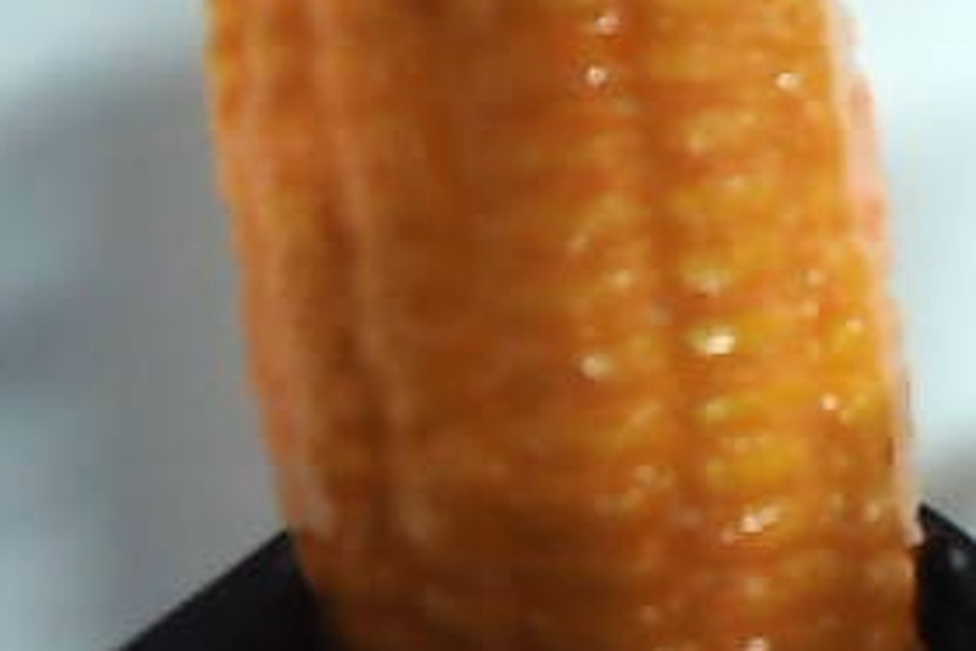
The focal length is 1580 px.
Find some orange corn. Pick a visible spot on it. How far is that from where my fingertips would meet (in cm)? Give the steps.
Where the fingertips would meet: pixel (620, 564), depth ≈ 13.3 cm
Orange corn: pixel (543, 117), depth ≈ 10.3 cm
Forward = object depth - fingertip depth = 10.3 - 13.3 = -3.0 cm
Right of the fingertips ≈ -0.5 cm
Down from the fingertips ≈ -3.5 cm
Straight-line distance = √(forward² + right² + down²) = √((-3.0)² + (-0.5)² + (-3.5)²) = 4.6 cm
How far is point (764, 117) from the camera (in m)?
0.108
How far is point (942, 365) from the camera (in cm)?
16.8
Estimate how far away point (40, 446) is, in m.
0.166
